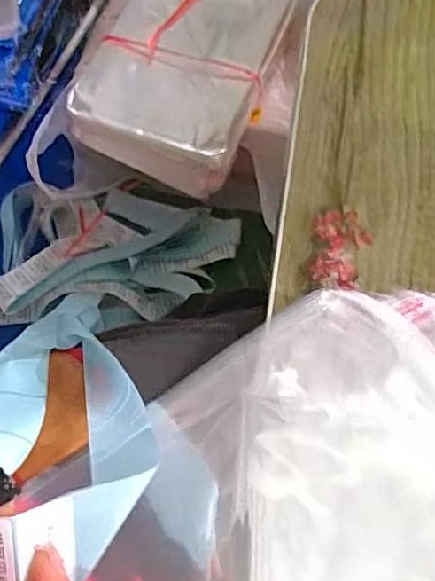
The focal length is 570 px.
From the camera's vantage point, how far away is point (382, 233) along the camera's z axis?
0.375 meters

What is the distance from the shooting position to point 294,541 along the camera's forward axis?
30.9 cm

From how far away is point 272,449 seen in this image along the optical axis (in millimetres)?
320

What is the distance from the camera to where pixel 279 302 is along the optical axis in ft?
1.159

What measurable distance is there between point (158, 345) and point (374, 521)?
157 mm

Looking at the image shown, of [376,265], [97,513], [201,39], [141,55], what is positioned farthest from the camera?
[201,39]

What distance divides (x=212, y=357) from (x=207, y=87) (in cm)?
53.7

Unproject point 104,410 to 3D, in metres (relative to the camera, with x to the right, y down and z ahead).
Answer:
(-0.066, 0.069, 0.321)

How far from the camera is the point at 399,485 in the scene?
0.319 meters

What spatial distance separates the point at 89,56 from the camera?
0.809 metres

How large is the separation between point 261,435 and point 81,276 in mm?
527

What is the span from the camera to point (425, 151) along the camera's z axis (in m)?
0.398

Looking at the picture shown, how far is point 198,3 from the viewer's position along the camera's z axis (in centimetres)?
85.4

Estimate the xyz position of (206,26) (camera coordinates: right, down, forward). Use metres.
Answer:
(-0.020, -0.404, 0.877)

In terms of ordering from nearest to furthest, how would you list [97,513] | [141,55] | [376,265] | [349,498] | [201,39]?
[97,513], [349,498], [376,265], [141,55], [201,39]

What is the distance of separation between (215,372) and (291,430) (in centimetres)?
5.2

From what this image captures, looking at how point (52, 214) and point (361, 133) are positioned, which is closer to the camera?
point (361, 133)

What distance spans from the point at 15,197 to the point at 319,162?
60.1 centimetres

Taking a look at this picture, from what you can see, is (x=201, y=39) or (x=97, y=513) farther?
(x=201, y=39)

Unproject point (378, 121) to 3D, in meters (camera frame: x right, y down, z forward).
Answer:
(0.107, -0.115, 0.405)

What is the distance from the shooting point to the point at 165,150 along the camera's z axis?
0.750m

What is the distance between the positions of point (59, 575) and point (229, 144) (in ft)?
2.083

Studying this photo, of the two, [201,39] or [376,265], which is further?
[201,39]
